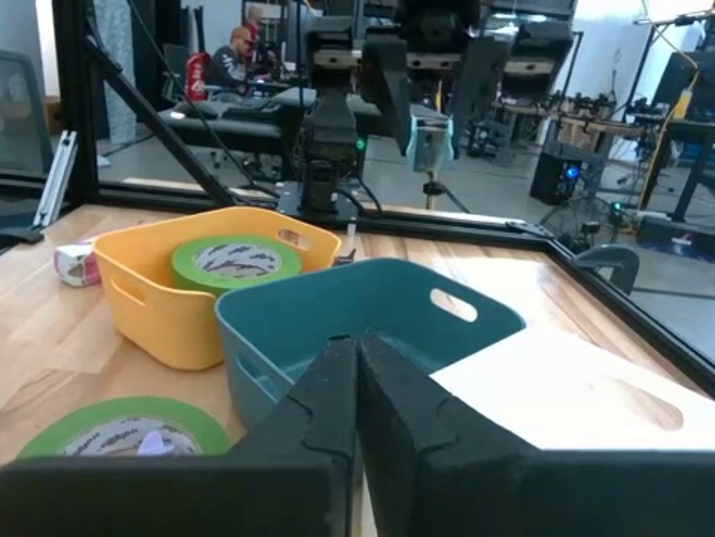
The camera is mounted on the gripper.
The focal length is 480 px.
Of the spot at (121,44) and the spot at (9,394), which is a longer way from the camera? spot at (121,44)
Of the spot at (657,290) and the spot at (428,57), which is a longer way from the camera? spot at (657,290)
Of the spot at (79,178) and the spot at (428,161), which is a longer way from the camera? spot at (79,178)
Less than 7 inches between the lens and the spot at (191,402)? no
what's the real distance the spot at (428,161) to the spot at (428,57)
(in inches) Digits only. 3.1
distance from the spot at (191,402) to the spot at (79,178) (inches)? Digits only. 20.0
